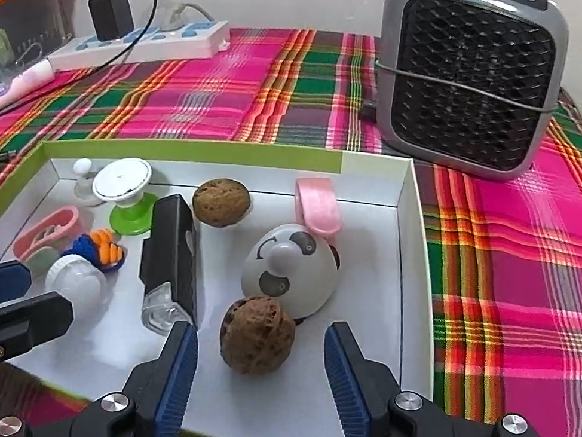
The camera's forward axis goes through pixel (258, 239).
Query: Compute the position of the walnut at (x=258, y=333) relative to the camera in centimetres. Axis convention: x right, y down, z forward.
Result: [0.0, 3.4, 13.1]
Query: Tell me the coordinates of the grey heater in the camera's frame of reference, where the axes are x right, y down, z forward, in centimetres.
Result: [11.9, -10.0, 16.2]
